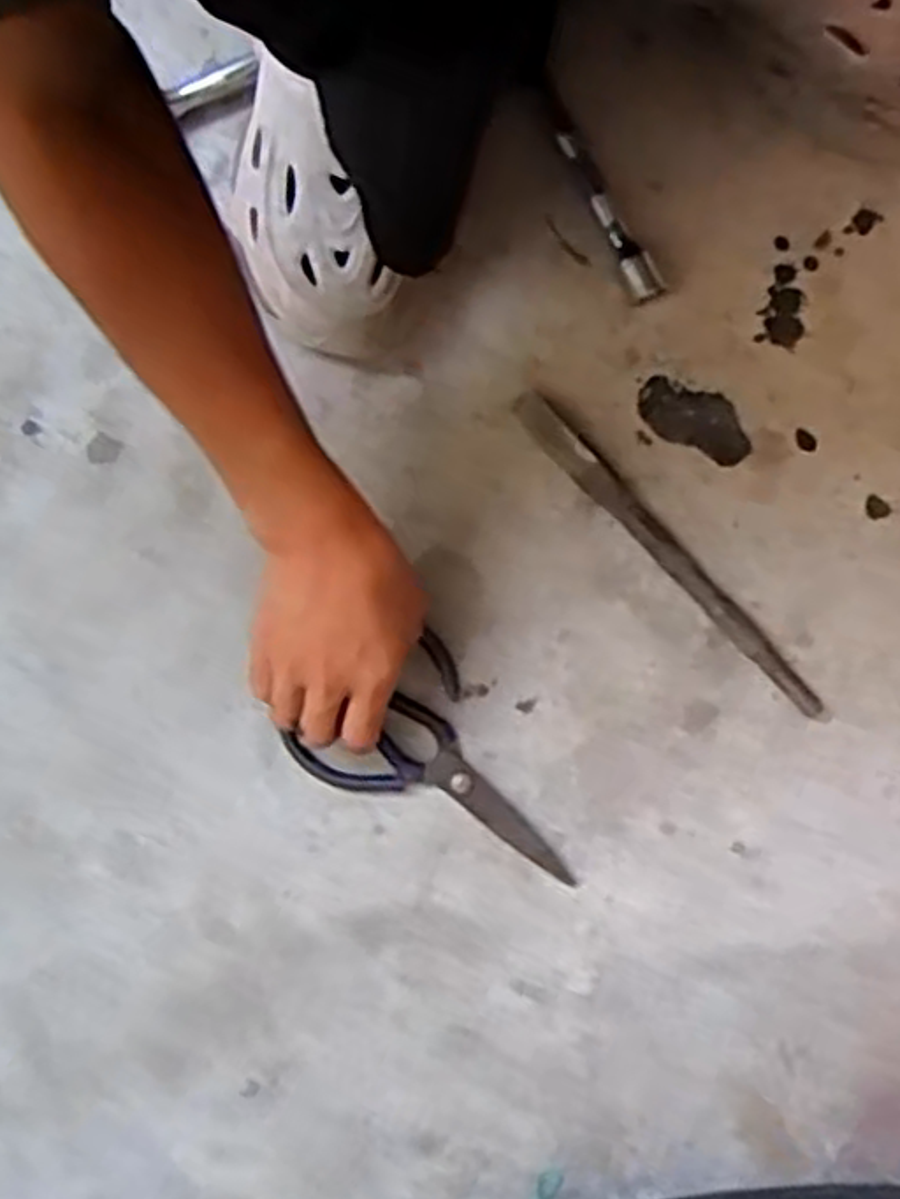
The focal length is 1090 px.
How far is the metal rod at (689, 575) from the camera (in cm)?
64.6
